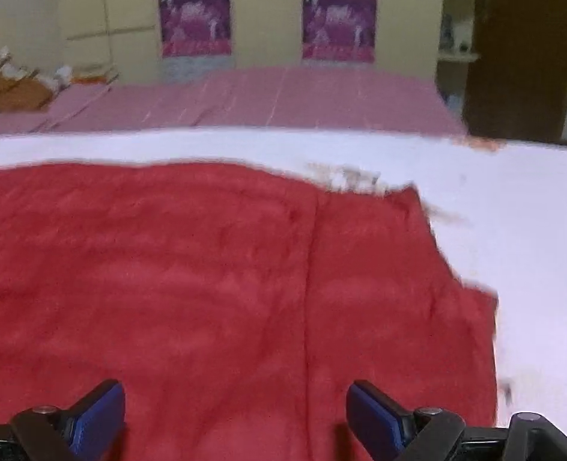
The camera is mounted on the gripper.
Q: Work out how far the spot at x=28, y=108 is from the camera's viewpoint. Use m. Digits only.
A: 1.560
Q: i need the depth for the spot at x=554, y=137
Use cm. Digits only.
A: 285.5
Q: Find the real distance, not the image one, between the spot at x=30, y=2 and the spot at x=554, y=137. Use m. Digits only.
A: 3.443
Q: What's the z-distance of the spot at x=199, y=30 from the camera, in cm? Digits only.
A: 224.4
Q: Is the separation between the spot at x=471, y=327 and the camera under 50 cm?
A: Yes
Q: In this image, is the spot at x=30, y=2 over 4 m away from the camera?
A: No
